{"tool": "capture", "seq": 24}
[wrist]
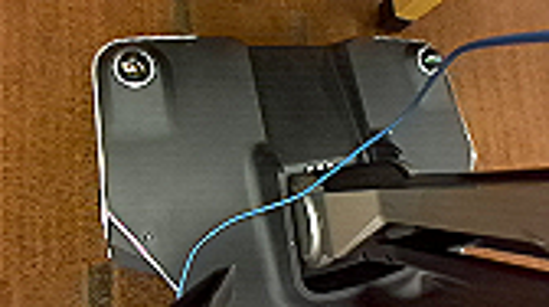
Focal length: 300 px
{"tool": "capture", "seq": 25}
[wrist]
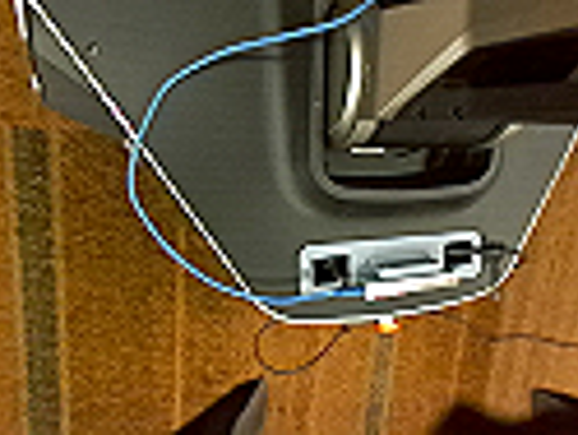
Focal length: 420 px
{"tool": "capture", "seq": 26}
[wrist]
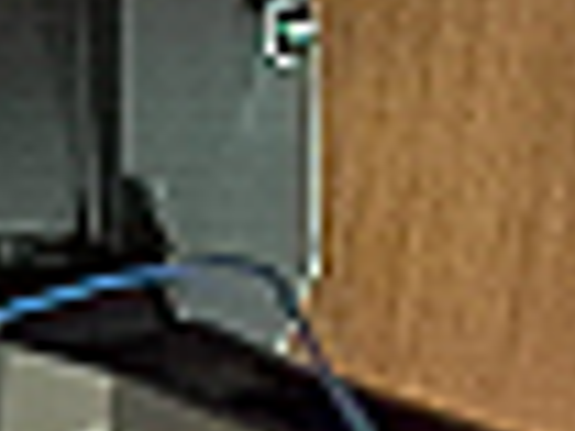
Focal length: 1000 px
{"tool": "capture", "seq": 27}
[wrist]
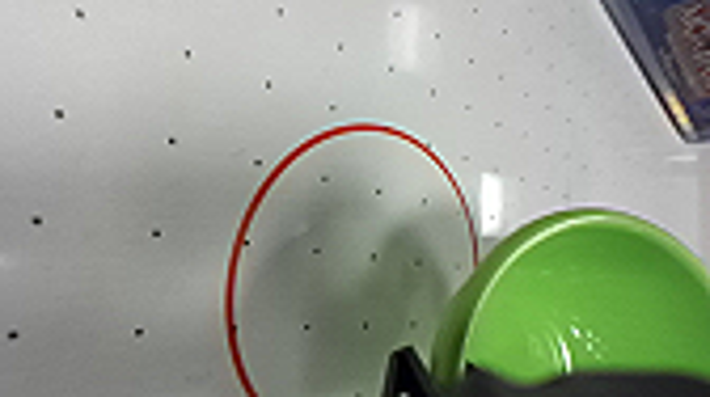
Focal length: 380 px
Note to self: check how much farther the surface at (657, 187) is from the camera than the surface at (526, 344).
about 20.0 cm
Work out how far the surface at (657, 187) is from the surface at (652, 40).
about 13.5 cm
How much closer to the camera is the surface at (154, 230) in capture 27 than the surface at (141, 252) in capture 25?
59.3 cm
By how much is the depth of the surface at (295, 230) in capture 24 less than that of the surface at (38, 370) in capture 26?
12.8 cm
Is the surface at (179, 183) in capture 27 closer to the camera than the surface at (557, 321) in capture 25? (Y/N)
Y
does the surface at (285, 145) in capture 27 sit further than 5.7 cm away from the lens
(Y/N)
Y
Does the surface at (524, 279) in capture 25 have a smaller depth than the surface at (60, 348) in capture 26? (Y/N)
N
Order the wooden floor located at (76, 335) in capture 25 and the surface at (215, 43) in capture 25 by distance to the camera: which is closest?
the surface at (215, 43) in capture 25
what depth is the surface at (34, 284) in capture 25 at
about 66.8 cm
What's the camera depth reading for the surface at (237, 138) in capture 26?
about 82.8 cm
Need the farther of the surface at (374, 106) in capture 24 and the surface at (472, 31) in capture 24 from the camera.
the surface at (472, 31) in capture 24
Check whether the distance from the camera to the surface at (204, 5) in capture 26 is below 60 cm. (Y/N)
N
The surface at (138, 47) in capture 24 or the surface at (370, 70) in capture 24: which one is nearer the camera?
the surface at (138, 47) in capture 24
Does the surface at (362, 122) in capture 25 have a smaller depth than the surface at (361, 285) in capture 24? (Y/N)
Y
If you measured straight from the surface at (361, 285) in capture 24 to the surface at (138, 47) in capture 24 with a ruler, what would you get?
about 45.3 cm
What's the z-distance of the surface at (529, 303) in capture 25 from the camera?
about 97.1 cm
